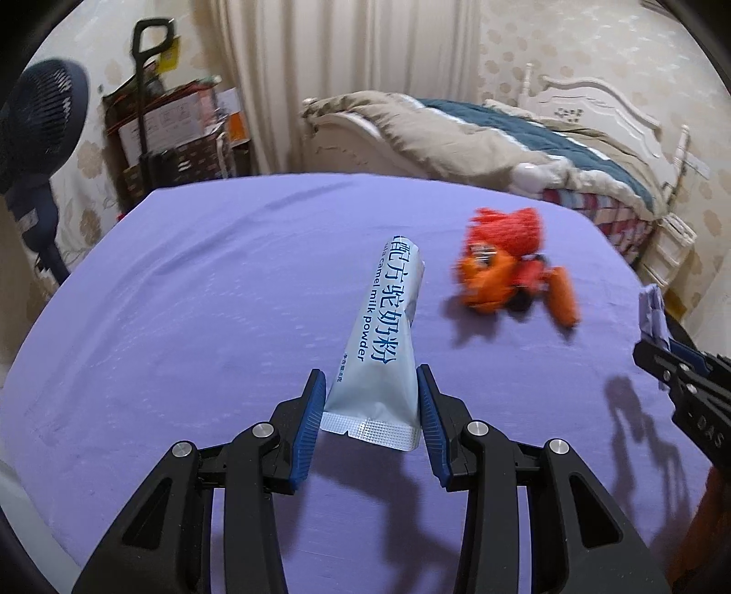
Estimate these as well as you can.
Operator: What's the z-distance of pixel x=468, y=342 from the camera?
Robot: 177 millimeters
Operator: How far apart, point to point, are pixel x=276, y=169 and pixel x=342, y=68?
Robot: 859 millimeters
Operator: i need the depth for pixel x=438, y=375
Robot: 160 millimeters
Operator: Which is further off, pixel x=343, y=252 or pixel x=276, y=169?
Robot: pixel x=276, y=169
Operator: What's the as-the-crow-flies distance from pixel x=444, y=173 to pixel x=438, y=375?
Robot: 447 millimeters
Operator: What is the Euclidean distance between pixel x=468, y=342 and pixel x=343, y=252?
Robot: 131 millimeters
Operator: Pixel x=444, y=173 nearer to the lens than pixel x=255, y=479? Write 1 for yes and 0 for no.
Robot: 0
